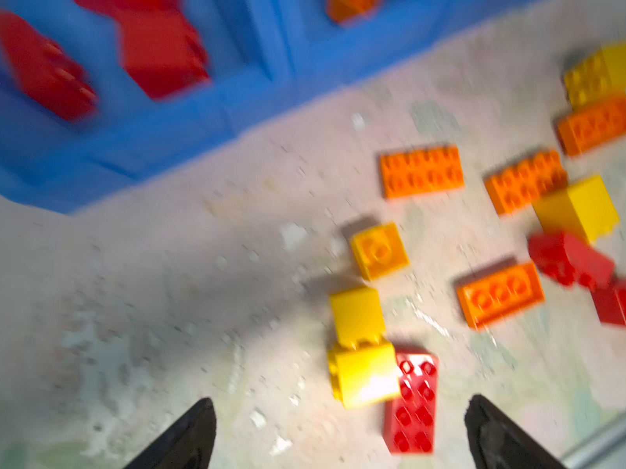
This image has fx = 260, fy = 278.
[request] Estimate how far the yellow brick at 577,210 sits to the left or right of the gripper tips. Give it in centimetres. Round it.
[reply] right 18 cm
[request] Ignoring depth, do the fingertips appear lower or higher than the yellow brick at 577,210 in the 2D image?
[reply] lower
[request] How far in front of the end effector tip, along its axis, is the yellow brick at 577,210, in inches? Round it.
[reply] 5 in
